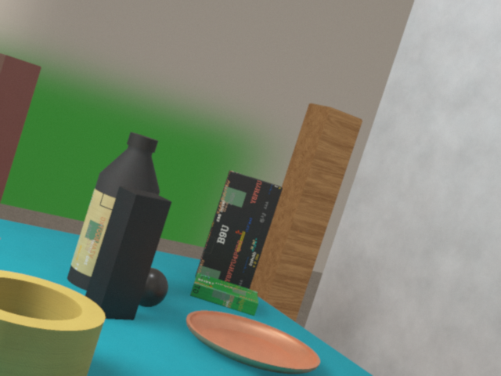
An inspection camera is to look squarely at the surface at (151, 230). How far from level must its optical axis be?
0 deg.
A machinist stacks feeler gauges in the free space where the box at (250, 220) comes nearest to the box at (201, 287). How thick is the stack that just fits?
3.2 centimetres.
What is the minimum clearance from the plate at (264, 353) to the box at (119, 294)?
4.8 centimetres.
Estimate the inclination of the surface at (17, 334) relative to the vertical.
0 deg.
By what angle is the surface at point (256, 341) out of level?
0 deg.
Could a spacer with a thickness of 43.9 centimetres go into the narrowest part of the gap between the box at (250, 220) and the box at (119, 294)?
No.
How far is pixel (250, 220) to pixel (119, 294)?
30.1 centimetres.
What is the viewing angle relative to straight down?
86 deg.
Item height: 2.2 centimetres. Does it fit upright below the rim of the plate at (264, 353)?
No.
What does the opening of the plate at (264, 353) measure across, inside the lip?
12.9 centimetres.
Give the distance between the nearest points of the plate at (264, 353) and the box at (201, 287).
7.2 centimetres.
